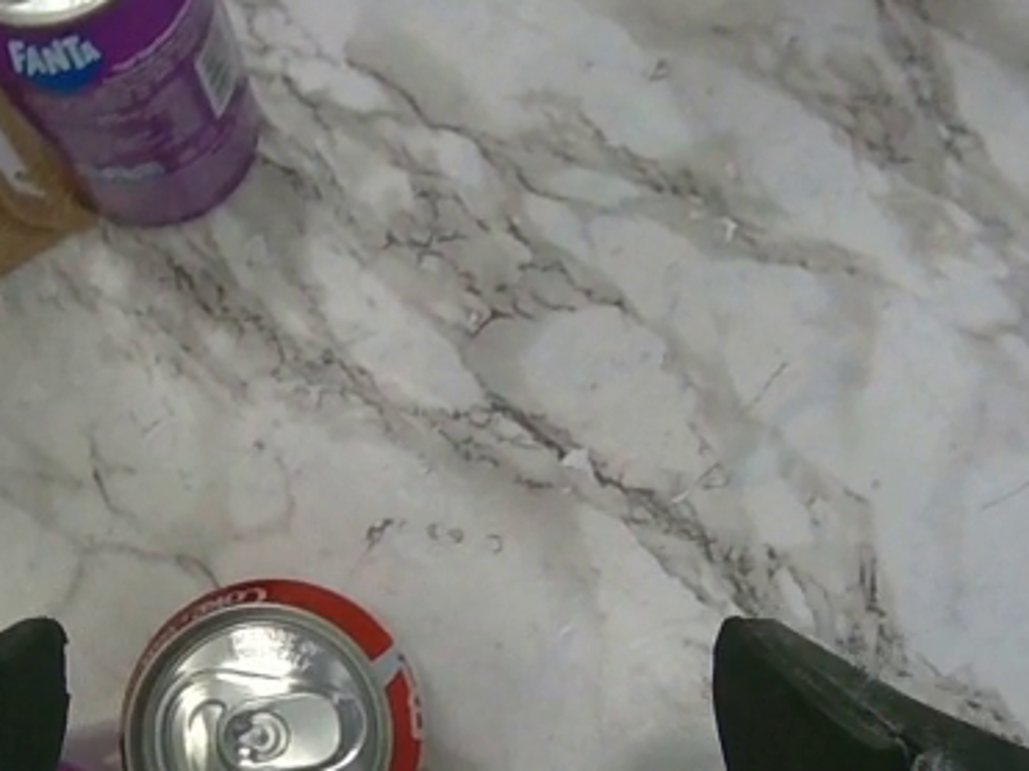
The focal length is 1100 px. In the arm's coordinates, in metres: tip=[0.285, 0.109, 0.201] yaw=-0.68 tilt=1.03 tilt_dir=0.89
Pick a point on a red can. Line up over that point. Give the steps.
Red can: pixel (264, 728)
Going straight down, the gripper lands at: (402, 649)
Offset right in the image ~ -0.028 m
Offset up in the image ~ -0.016 m
Image right, in the arm's axes = (cos(yaw), sin(yaw)) = (cos(-0.68), sin(-0.68)) = (0.778, -0.629)
Image up, in the arm's axes = (-sin(yaw), cos(yaw)) = (0.629, 0.778)
Move = offset right * image right + offset up * image up = -0.028 * (0.778, -0.629) + (-0.016) * (0.629, 0.778) = (-0.032, 0.005) m
Target = tip + move = (0.285, 0.109) + (-0.032, 0.005) = (0.253, 0.114) m
Length of the move = sqrt((-0.032)**2 + 0.005**2) = 0.032 m
Lined up before the move (within 0.02 m)? 0.032 >= 0.02, so no
